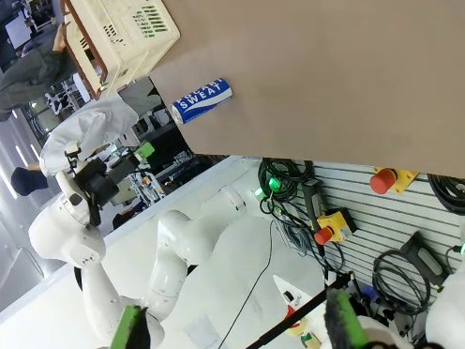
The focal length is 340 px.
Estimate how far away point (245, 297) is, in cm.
225.8
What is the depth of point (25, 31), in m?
4.765
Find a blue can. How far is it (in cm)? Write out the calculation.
Pixel: (202, 98)
Opposite edges: (174, 115), (229, 85)
Size in the image = sqrt((229 - 174)^2 + (115 - 85)^2) = 63 px
Physical size ≈ 13.6 cm
Distance from the camera = focal length * physical size / size in the image = 340 * 13.6 / 63 = 73.4 cm
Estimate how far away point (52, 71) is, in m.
1.479
